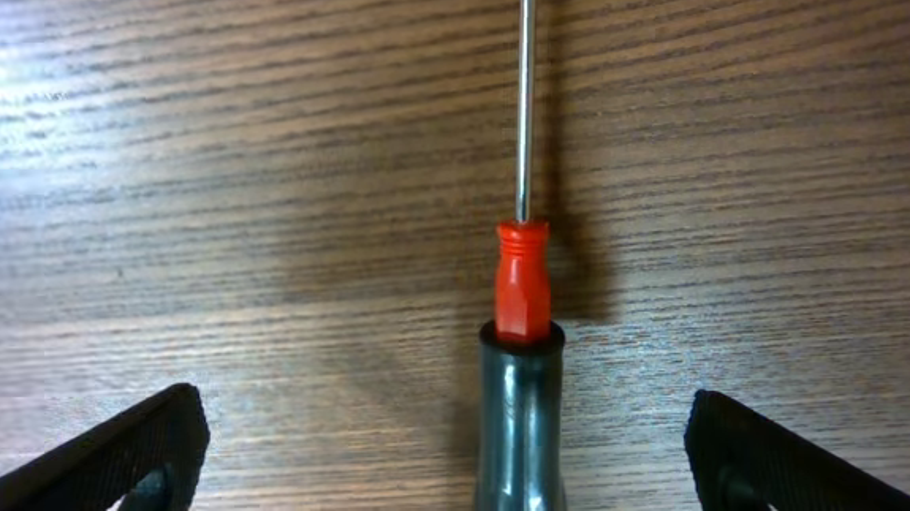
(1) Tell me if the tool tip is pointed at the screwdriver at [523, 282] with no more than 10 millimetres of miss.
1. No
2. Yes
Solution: 1. No
